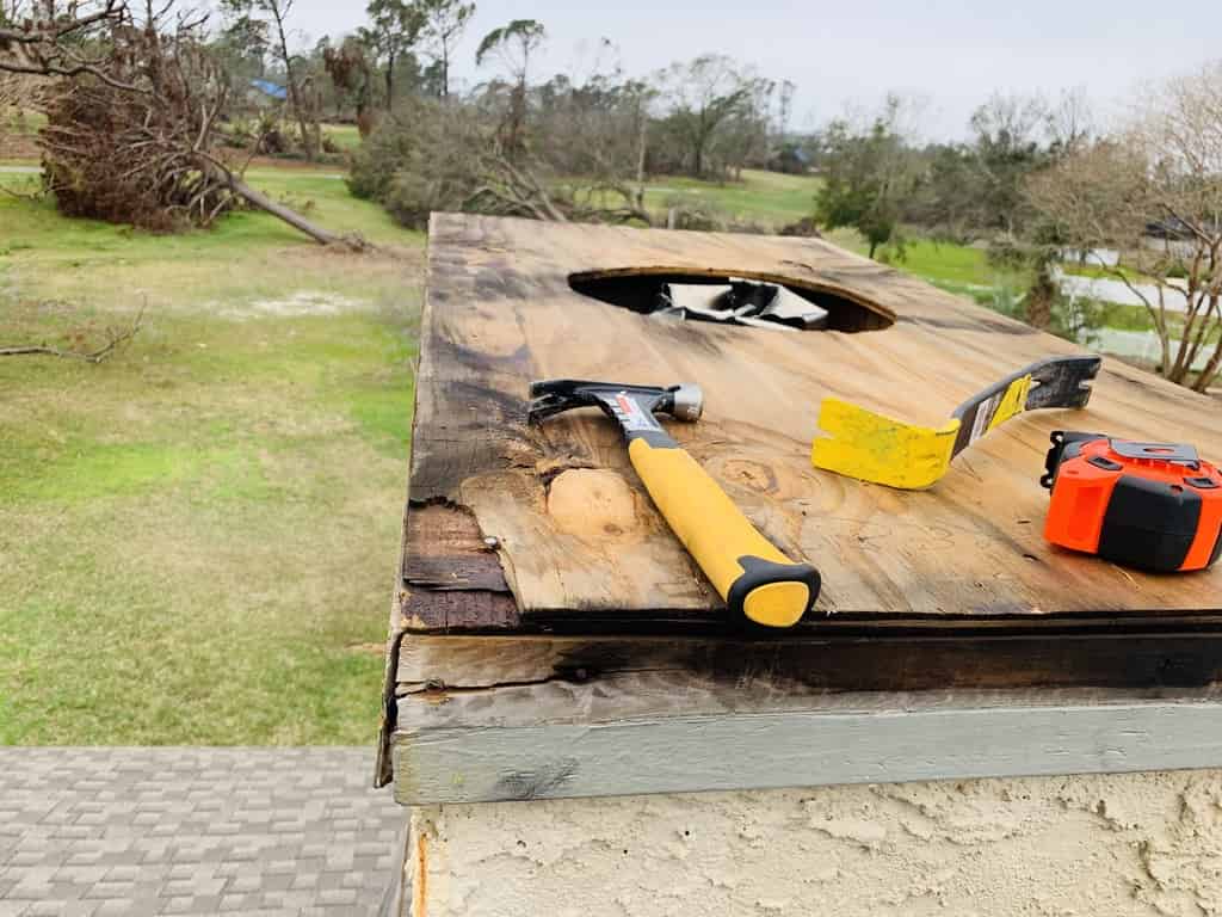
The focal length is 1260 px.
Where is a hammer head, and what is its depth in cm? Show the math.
Pixel: (616, 401)
Edge pixels: (530, 397), (703, 406)
Span in the image = √((703 − 530)² + (406 − 397)²) = 173 px
Real span ≈ 12.7 cm
Distance = focal length × real span / span in the image = 1260 × 12.7 / 173 = 92.5 cm
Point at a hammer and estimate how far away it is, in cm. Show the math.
Pixel: (693, 499)
Edge pixels: (573, 379), (798, 619)
Span in the image = √((798 − 573)² + (619 − 379)²) = 329 px
Real span ≈ 19.6 cm
Distance = focal length × real span / span in the image = 1260 × 19.6 / 329 = 75.1 cm
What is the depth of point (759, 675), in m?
0.721
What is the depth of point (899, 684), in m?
0.738
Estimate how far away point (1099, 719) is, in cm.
76.4
